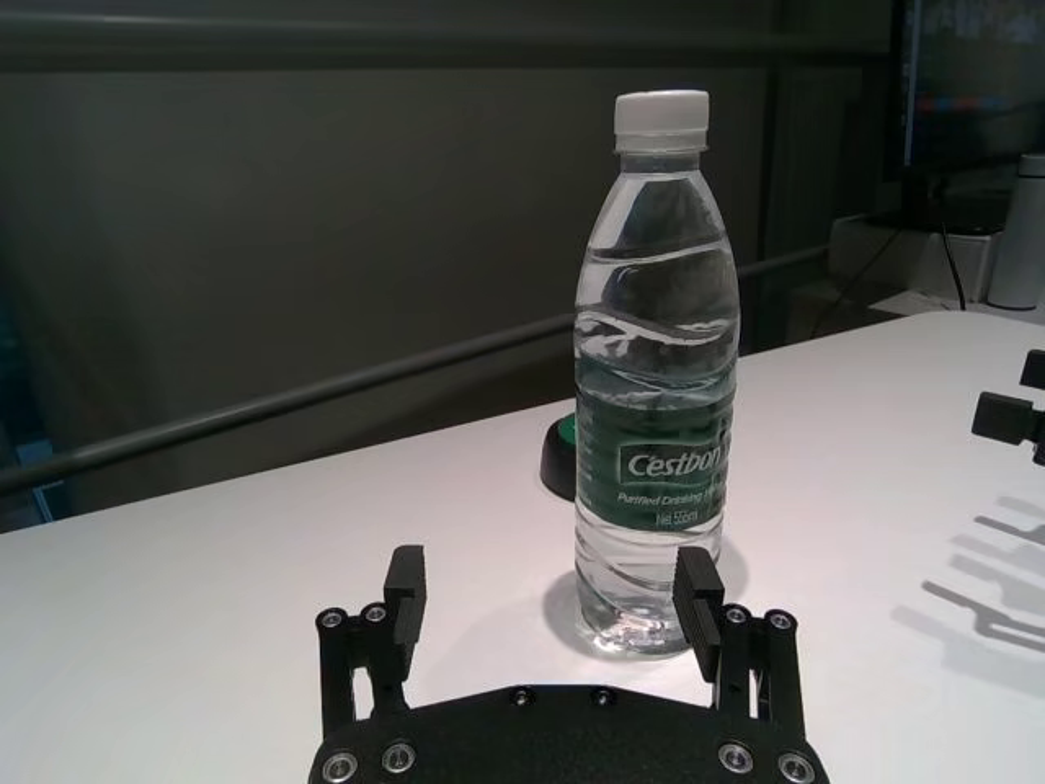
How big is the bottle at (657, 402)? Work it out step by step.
True size ≈ 22.7 cm
Edges: (657, 93), (657, 654)
Size in pixels = 654 - 93 = 561 px
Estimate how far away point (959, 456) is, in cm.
41.9
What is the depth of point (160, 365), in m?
0.818
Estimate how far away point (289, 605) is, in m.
0.334
